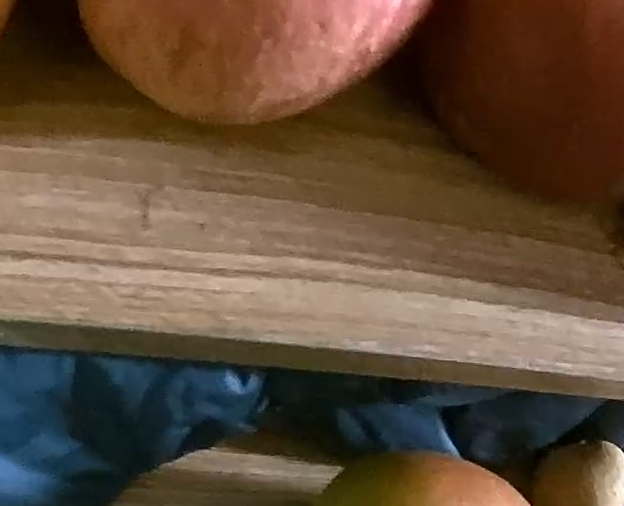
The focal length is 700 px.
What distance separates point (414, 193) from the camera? Point (414, 193) sits about 14.2 cm away.
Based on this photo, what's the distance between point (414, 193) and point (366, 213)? 1.2 cm
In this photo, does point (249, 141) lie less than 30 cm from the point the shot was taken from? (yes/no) yes
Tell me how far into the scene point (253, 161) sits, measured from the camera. About 13.6 cm.
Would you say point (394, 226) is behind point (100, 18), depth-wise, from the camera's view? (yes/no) yes
